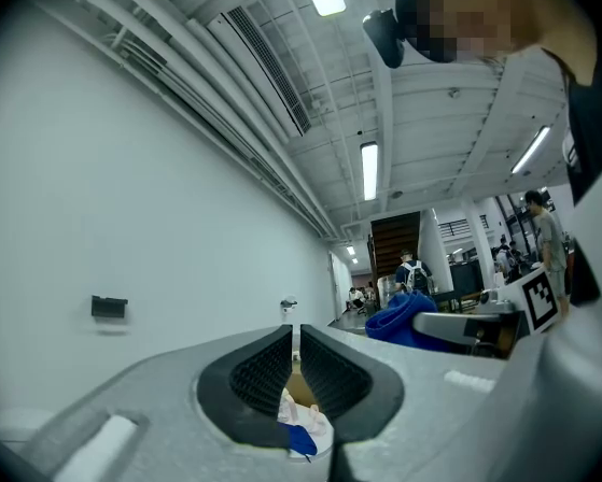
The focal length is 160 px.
Guess how far the point at x=287, y=111 is from the lens.
Answer:
4.2 ft
Is the point at x=270, y=121 more than 10 ft from where the picture was taken? Return a boolean.
Answer:
false
How far is the point at x=291, y=152 from where the picture was taken?
Answer:
6.7 ft
For this photo, is the point at x=379, y=264 or the point at x=352, y=338 closer to the camera?
Answer:
the point at x=352, y=338
